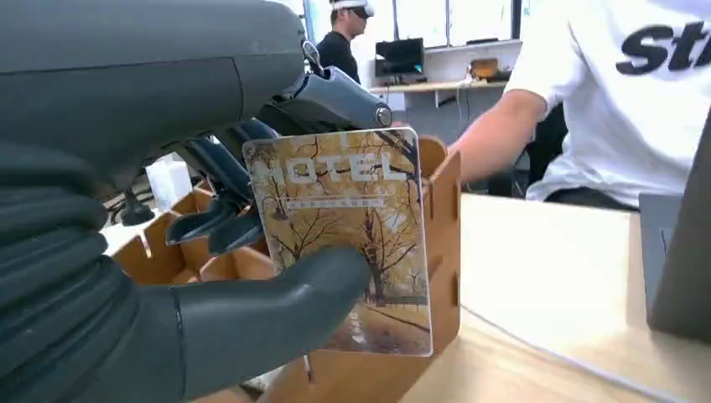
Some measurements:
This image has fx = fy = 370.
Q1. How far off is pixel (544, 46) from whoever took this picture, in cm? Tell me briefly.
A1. 67.6 centimetres, roughly.

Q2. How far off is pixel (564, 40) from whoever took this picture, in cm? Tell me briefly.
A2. 66.6 centimetres, roughly.

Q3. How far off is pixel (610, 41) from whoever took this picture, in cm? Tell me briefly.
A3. 64.5 centimetres, roughly.

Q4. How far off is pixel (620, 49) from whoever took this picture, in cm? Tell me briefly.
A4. 64.1 centimetres, roughly.

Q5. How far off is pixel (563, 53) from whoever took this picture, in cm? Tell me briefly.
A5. 66.7 centimetres, roughly.

